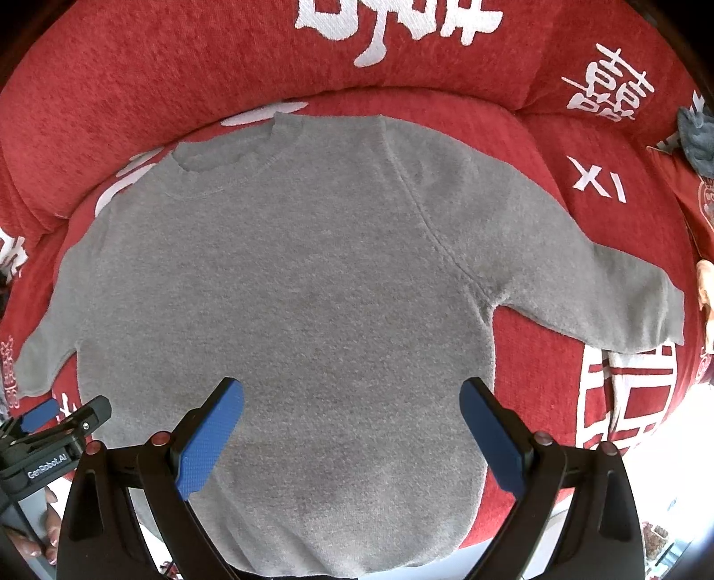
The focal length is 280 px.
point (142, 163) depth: 0.260 meters
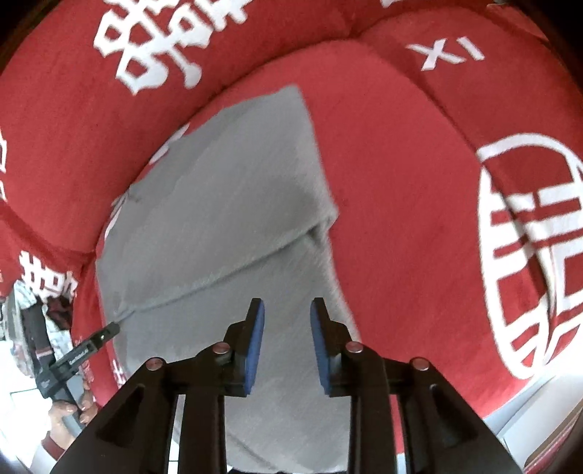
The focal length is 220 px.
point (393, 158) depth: 0.151 meters
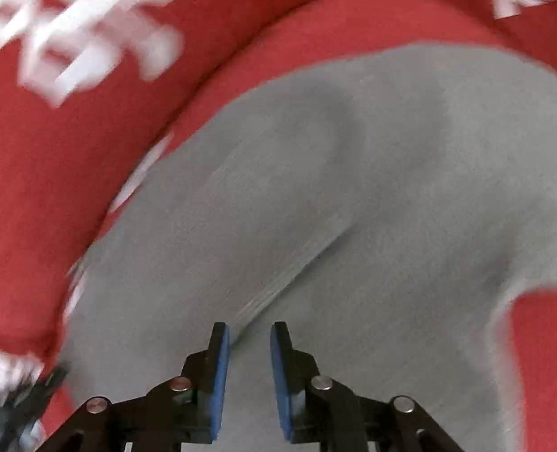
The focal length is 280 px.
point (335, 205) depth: 0.160 meters
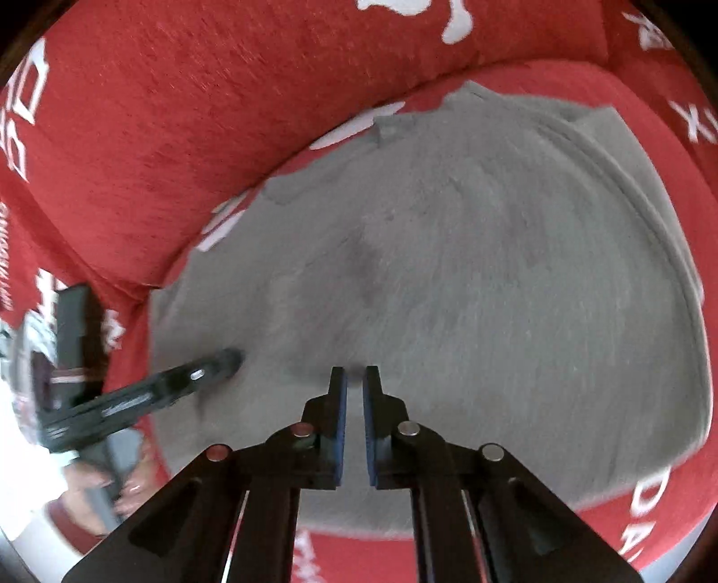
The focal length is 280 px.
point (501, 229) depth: 0.131 meters
